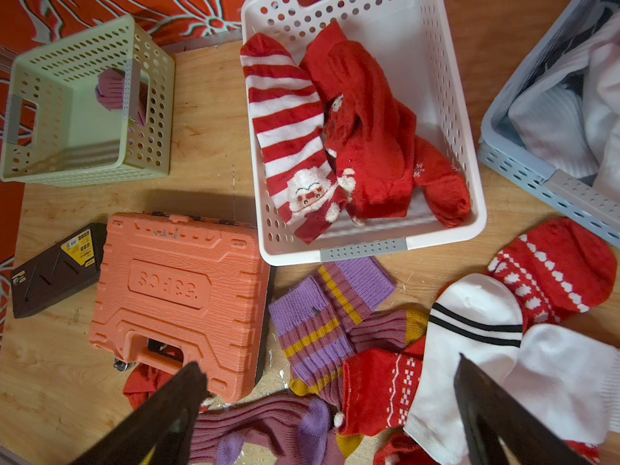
In a horizontally flipped, selfie-style version of this photo, is the black case at (x=55, y=275) on the left or right? Format: JSON
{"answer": "right"}
Say the pale green basket at (x=91, y=144) is blown rightward. Does it drift toward the edge or the middle of the image? Format: JSON
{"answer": "the middle"}
